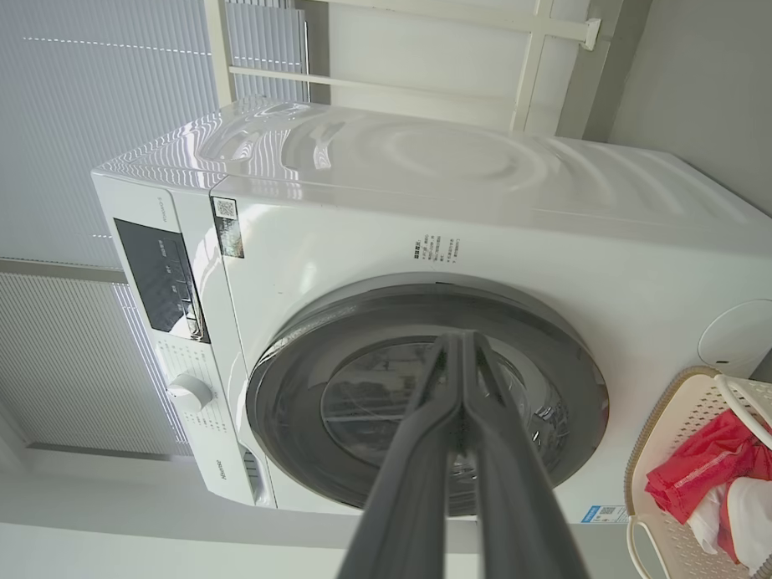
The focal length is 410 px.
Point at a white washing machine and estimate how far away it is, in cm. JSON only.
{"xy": [335, 233], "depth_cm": 42.7}
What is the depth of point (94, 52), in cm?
111.6
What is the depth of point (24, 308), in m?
1.513
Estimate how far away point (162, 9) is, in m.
1.049
